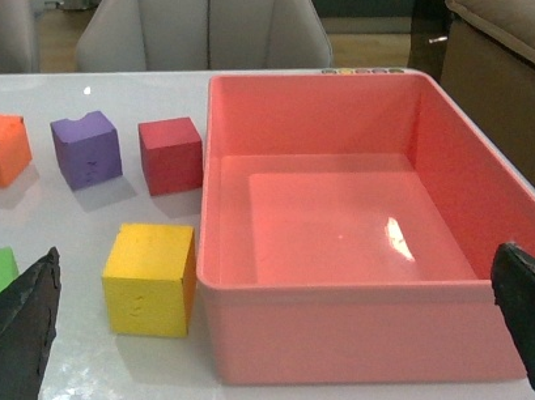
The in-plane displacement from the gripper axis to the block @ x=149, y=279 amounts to 5.4 centimeters left and 20.0 centimeters down.
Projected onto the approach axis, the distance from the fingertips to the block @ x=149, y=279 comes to 19.8 centimeters.
